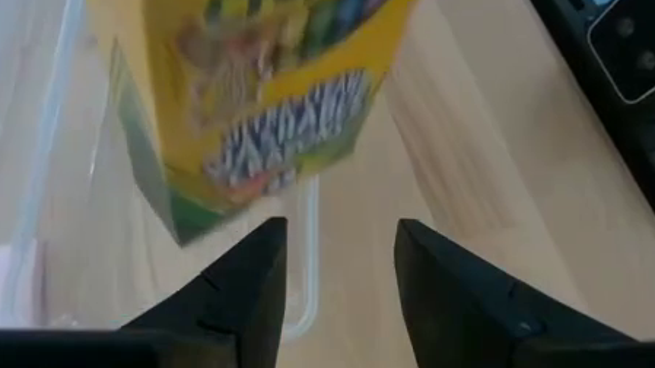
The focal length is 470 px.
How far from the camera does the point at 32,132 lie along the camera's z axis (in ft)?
0.807

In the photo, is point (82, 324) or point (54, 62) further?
point (54, 62)

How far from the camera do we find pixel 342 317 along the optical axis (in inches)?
8.35

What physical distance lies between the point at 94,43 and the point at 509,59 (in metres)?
0.234

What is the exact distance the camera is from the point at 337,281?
0.217 meters

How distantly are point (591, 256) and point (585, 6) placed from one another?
13.2 cm

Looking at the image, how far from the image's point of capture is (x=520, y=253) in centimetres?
21.9

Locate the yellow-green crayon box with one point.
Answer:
(266, 40)

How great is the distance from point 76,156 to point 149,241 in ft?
0.211

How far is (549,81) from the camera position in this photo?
24.8cm

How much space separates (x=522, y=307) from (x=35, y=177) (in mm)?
248

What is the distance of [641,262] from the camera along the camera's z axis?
0.218 m

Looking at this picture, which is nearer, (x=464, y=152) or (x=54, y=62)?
(x=464, y=152)

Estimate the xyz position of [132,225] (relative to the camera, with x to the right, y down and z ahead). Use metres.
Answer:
(-0.096, 0.020, 0.228)

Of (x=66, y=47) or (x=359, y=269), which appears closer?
(x=359, y=269)

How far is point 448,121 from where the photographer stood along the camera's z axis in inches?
9.50

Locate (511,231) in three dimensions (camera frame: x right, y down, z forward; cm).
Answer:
(8.4, 2.2, 22.3)

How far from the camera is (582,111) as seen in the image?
242mm
